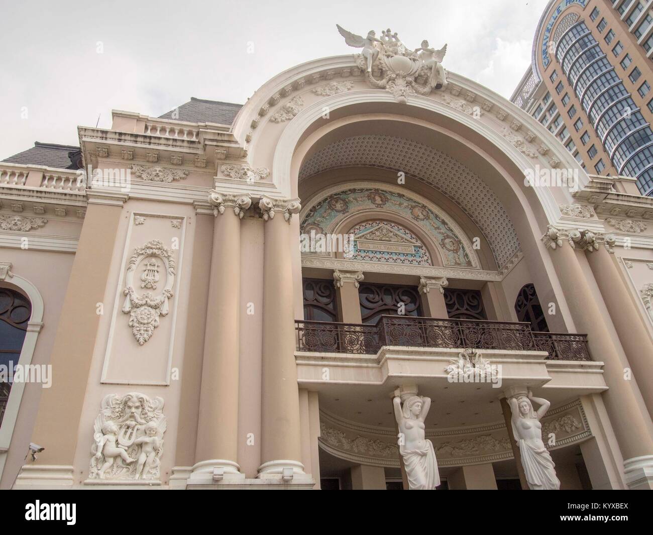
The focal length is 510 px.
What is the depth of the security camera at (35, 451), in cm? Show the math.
Edges: (34, 443), (34, 461)
Actual size ≈ 29.1 cm
Size in pixels = 461 - 443 = 18 px
Distance = focal length * actual size / size in pixels = 510 * 29.1 / 18 = 824.5 cm
